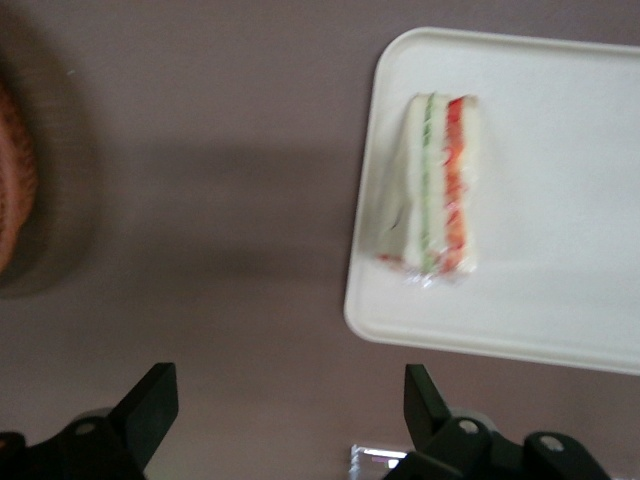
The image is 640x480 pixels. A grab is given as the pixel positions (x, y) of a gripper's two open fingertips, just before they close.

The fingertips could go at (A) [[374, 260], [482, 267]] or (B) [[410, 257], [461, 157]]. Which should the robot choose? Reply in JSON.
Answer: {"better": "A", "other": "finger_hits_object"}

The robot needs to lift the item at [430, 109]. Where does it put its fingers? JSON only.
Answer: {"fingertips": [[381, 176], [497, 180]]}

